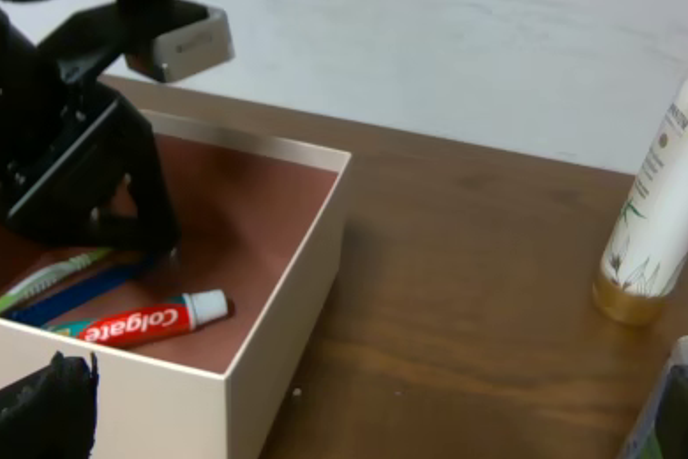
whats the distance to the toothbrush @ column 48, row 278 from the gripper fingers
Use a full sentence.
The separation between the fingertips and the toothbrush @ column 48, row 278 measures 313 mm.
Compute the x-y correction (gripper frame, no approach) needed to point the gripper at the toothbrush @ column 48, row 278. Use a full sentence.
To line the gripper up with the toothbrush @ column 48, row 278 in its own frame, it should move 196 mm to the left and 113 mm down.
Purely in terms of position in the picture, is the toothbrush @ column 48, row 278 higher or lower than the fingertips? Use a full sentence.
In the picture, the toothbrush @ column 48, row 278 appears higher than the fingertips.
